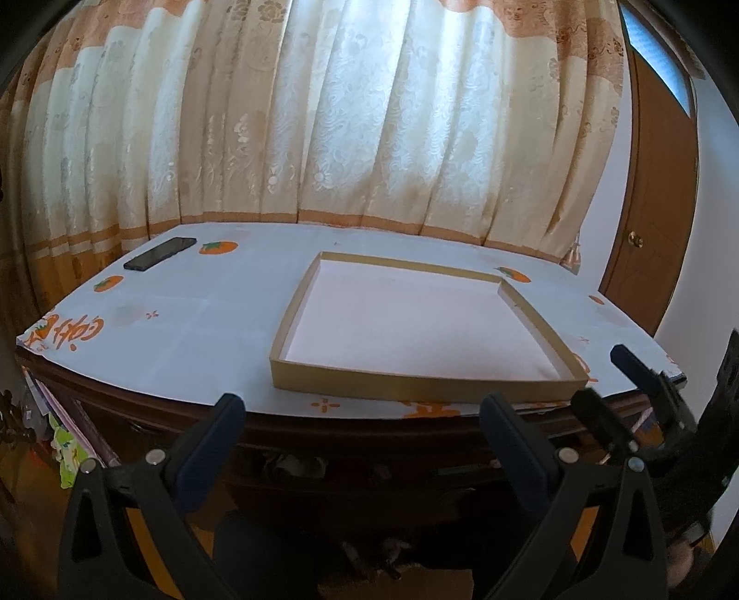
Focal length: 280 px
**Are the camera and the spot at pixel x=261, y=159 separated by more than 9 inches? (yes/no)**
Yes.

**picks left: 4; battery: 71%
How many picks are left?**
There are 4 picks left.

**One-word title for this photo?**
Tabletop

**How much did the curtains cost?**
I can't tell the curtains' price from a photo.

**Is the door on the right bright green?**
No, the door on the right is brown.

